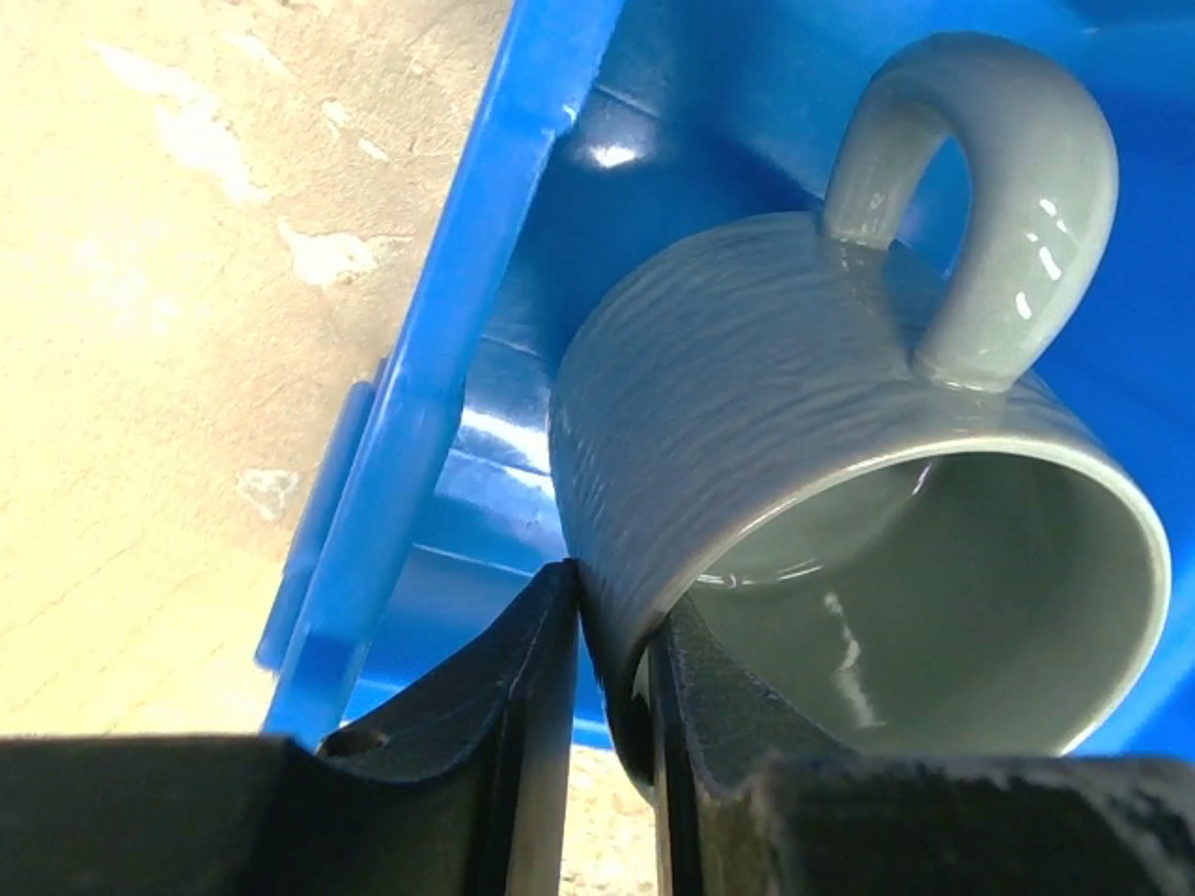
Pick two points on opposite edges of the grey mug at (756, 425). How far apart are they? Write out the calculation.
Actual size ≈ 8.2 cm
Edges: (552, 453), (1044, 387)
Apparent size = √((1044 - 552)² + (453 - 387)²) = 496 px
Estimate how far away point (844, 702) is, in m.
0.17
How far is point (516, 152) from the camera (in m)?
0.09
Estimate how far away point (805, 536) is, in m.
0.18
